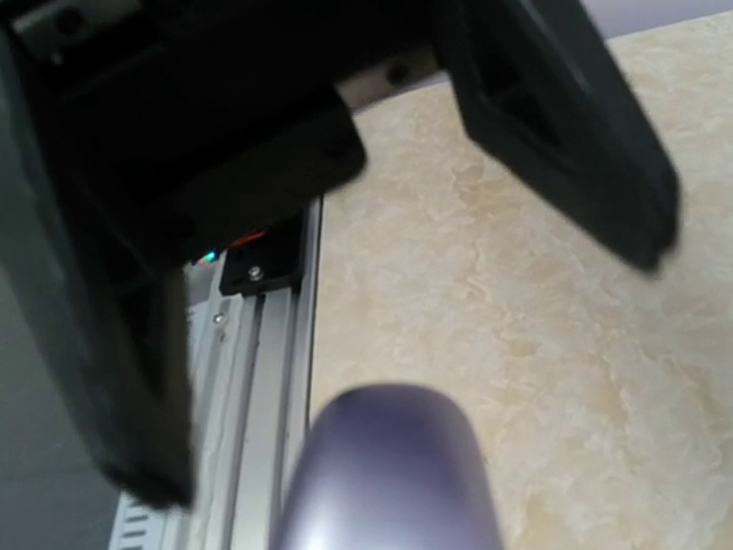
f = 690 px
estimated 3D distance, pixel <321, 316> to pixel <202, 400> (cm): 10.5
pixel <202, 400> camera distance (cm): 47.7
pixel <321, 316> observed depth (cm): 50.5
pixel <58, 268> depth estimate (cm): 8.3
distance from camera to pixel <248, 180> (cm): 14.2
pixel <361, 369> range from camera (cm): 45.5
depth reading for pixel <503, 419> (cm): 39.1
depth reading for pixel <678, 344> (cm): 38.7
